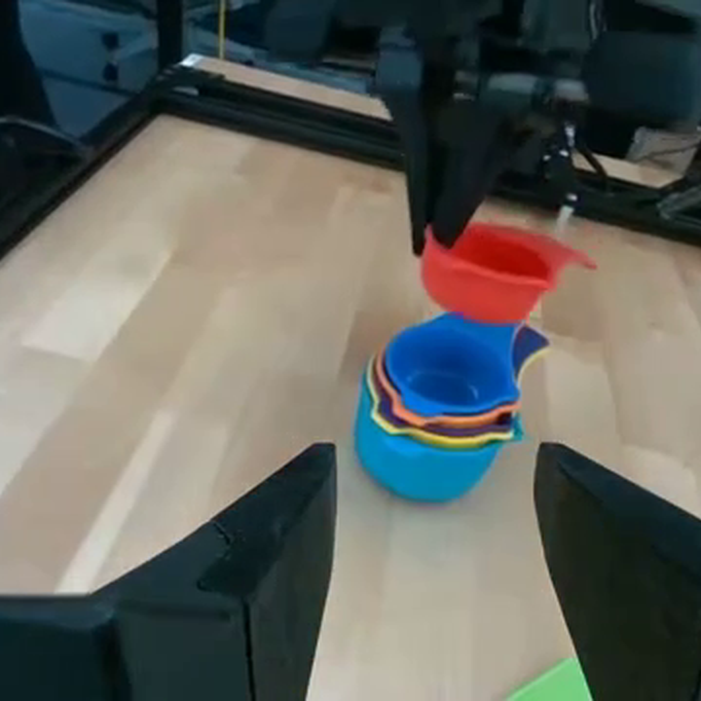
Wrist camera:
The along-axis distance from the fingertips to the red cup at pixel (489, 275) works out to 0.18 metres.
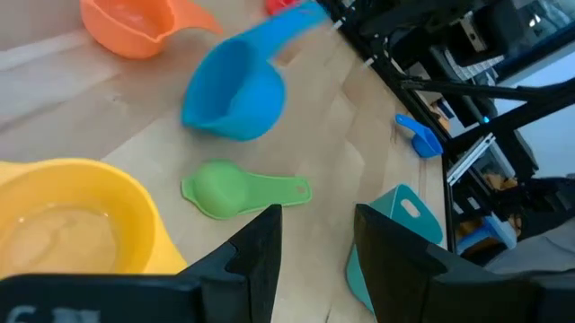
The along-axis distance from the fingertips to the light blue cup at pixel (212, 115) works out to 0.16 metres.
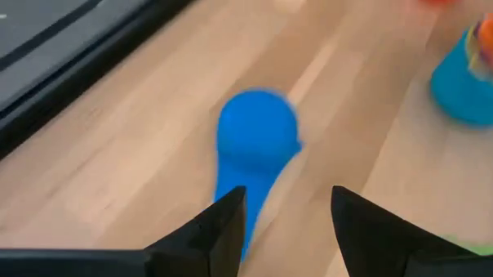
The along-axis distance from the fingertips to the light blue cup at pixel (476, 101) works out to 0.13 metres.
